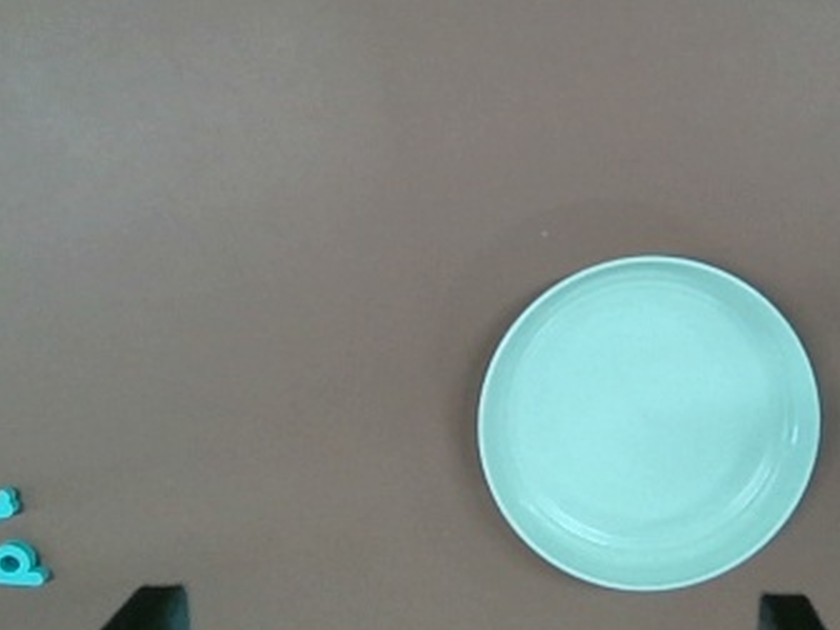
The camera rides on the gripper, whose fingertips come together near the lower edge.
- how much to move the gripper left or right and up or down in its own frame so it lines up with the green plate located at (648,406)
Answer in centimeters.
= right: 7.6, down: 7.4
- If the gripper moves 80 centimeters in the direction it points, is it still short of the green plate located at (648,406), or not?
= No.
